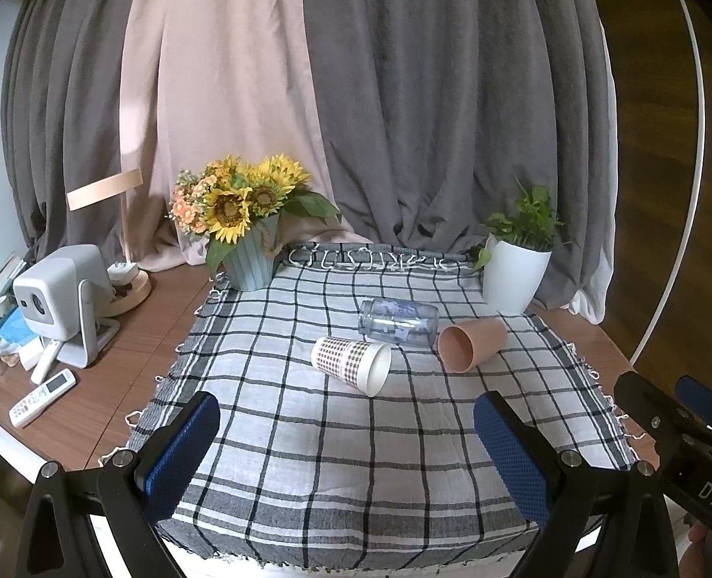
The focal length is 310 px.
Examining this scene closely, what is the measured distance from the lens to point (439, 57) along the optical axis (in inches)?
20.08

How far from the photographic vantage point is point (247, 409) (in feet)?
1.176

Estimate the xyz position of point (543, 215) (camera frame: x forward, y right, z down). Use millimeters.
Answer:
(478, 342, -139)

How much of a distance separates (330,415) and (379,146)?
1.696 ft

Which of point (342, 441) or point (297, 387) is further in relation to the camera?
point (297, 387)

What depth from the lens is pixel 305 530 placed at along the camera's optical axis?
0.229m

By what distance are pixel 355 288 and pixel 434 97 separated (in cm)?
46.6

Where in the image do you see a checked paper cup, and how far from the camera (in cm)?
(353, 365), 37.7 cm

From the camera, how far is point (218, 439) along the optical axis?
0.312m

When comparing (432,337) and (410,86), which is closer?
(432,337)

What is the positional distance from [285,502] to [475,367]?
0.344 meters

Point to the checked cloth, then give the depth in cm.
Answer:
(350,458), 31.0 cm

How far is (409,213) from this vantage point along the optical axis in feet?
2.280

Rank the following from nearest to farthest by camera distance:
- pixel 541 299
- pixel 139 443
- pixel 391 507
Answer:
pixel 391 507
pixel 139 443
pixel 541 299

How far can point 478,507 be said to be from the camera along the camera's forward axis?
0.251m

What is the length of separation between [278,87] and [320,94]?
109 millimetres

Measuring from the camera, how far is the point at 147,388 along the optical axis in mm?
368

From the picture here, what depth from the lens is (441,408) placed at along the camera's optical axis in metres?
0.379

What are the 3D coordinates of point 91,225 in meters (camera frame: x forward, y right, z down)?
(0.648, -0.778, -0.205)

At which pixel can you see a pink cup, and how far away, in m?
(471, 345), 0.439 m

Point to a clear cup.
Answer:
[399, 323]
